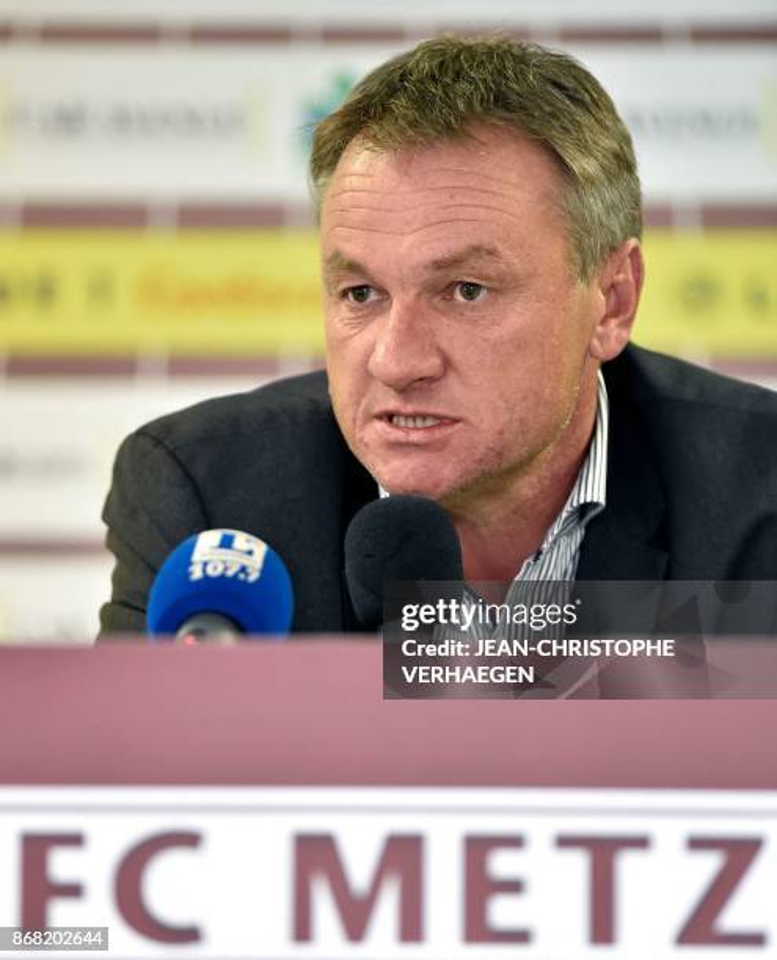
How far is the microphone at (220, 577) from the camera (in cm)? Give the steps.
Edge pixels: (149, 591), (293, 591)
True span across the view: about 7.3 cm
Apparent span = 293 - 149 = 144 px
Focal length: about 7280 px
Distance from the camera = focal length * true span / apparent span = 7280 * 7.3 / 144 = 369.1 cm
